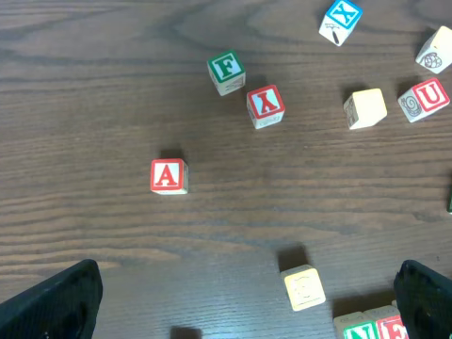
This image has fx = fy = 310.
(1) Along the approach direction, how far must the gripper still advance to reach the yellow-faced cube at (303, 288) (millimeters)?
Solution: 126
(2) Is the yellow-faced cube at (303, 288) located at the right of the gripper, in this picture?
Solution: Yes
